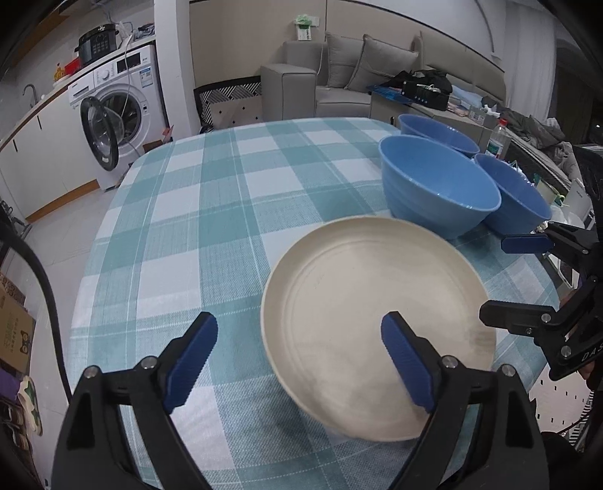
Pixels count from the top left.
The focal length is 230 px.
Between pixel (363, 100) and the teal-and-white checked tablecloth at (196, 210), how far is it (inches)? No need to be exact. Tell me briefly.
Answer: Roughly 50 in.
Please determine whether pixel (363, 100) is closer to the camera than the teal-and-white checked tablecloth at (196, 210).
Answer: No
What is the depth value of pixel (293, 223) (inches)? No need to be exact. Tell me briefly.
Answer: It's about 11 in away.
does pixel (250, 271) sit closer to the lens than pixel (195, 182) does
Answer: Yes
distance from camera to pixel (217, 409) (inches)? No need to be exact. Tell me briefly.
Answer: 5 in or so.
